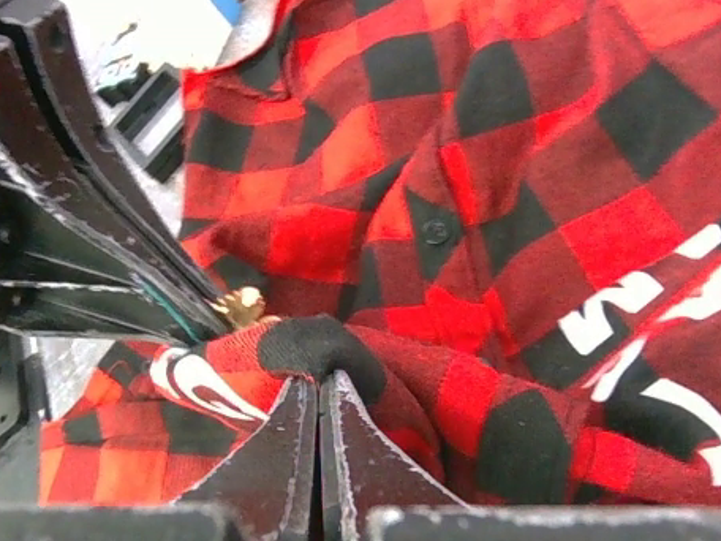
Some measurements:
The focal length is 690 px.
Operator: From where the camera is, is pixel (318, 138) the more distant one compared to pixel (527, 116)?
Robot: yes
Operator: In this picture, how far from the camera is pixel (456, 46)? No need to be exact.
Robot: Approximately 36 centimetres.
Operator: How far is pixel (421, 124) from me, looking through this camera? No need to be exact.
Robot: 35 centimetres from the camera.
Operator: How much distance separates the camera from pixel (617, 401)? No need to be exact.
Robot: 20 centimetres, roughly.
Operator: How long would a straight line from pixel (625, 462) to pixel (617, 401) be? No need to be exact.
Robot: It's about 2 centimetres.
Operator: What's the camera depth reading for pixel (625, 462)? No need to be exact.
Robot: Somewhere near 19 centimetres.
Operator: In this picture, how far from the camera is pixel (94, 220)? No need to be exact.
Robot: Estimated at 21 centimetres.
Operator: Based on this photo, what's the distance between pixel (421, 124) and pixel (456, 46)? No need to be exact.
Robot: Approximately 5 centimetres.
